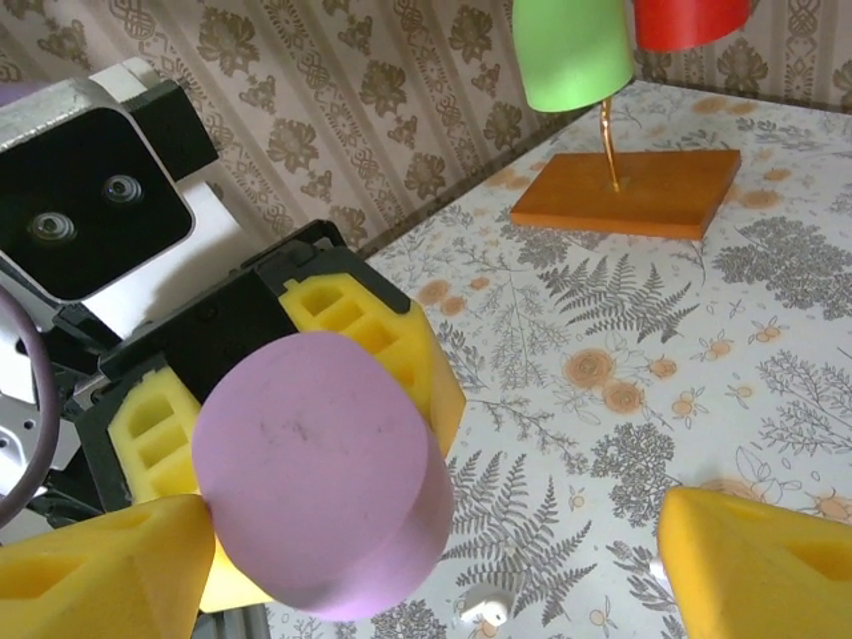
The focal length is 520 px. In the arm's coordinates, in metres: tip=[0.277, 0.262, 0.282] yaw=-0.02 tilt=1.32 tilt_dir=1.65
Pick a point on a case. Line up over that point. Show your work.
Case: pixel (320, 473)
Where the gripper would land: (436, 517)
Offset right in the image ≈ -0.015 m
Offset up in the image ≈ 0.004 m
Image right, in the arm's axes = (cos(yaw), sin(yaw)) = (cos(-0.02), sin(-0.02)) = (1.000, -0.020)
Image up, in the arm's axes = (-sin(yaw), cos(yaw)) = (0.020, 1.000)
Move = offset right * image right + offset up * image up = -0.015 * (1.000, -0.020) + 0.004 * (0.020, 1.000) = (-0.015, 0.004) m
Target = tip + move = (0.277, 0.262) + (-0.015, 0.004) = (0.262, 0.266) m
Length of the move = sqrt((-0.015)^2 + 0.004^2) = 0.016 m
Lined up before moving (within 0.02 m)? 0.016 < 0.02, so yes
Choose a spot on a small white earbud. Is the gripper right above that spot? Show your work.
Small white earbud: pixel (486, 609)
Where the gripper would land: (436, 517)
Offset right in the image ≈ -0.068 m, ignoring height (the point only appears right of the landing spot because of the viewpoint)
Offset up in the image ≈ 0.082 m, ignoring height (the point only appears below the landing spot because of the viewpoint)
Image right, in the arm's axes = (cos(yaw), sin(yaw)) = (cos(-0.02), sin(-0.02)) = (1.000, -0.020)
Image up, in the arm's axes = (-sin(yaw), cos(yaw)) = (0.020, 1.000)
Move = offset right * image right + offset up * image up = -0.068 * (1.000, -0.020) + 0.082 * (0.020, 1.000) = (-0.066, 0.083) m
Target = tip + move = (0.277, 0.262) + (-0.066, 0.083) = (0.211, 0.345) m
Length of the move = sqrt((-0.066)^2 + 0.083^2) = 0.106 m
Lined up (within 0.02 m)? 0.106 >= 0.02, so no
